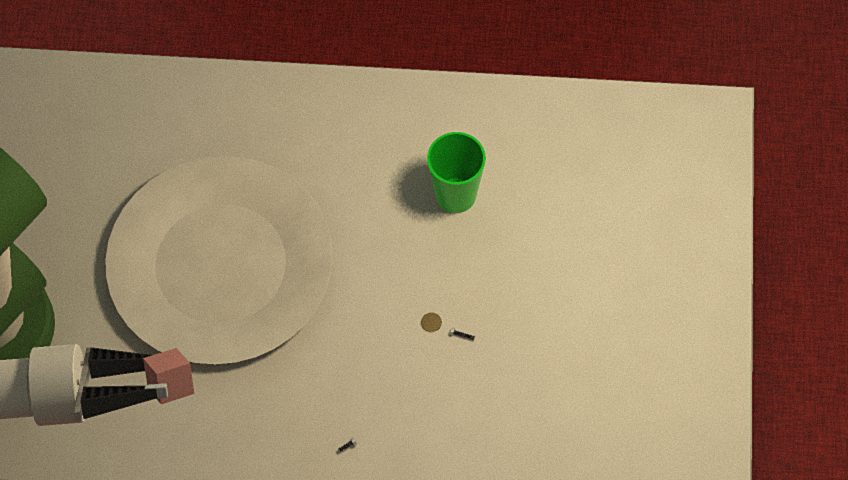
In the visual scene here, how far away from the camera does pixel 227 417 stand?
2331 millimetres

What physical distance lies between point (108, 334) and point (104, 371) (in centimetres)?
39.0

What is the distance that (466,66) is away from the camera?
339.6 cm

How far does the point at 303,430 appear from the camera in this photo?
2.323 meters

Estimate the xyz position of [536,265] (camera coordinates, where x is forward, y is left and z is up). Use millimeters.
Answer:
(2401, -128, -29)

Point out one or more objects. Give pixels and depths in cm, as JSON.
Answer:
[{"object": "coin", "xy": [431, 322], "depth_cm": 237.2}, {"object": "plate", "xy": [219, 259], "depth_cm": 240.6}]

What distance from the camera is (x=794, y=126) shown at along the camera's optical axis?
334.2 centimetres

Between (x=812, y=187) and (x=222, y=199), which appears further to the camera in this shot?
(x=812, y=187)

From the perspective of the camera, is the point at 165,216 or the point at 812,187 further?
the point at 812,187

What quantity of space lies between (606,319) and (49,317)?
624 mm

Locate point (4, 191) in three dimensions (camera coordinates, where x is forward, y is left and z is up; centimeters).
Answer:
(195.7, 39.0, 4.5)

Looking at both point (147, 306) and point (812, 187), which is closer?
point (147, 306)

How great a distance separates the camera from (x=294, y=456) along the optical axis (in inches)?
90.99

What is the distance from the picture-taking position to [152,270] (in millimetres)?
2400

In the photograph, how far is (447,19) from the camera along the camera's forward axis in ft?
11.260

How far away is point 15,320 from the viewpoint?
91.27 inches

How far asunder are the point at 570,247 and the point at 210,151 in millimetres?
437

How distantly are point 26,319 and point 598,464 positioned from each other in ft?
2.147
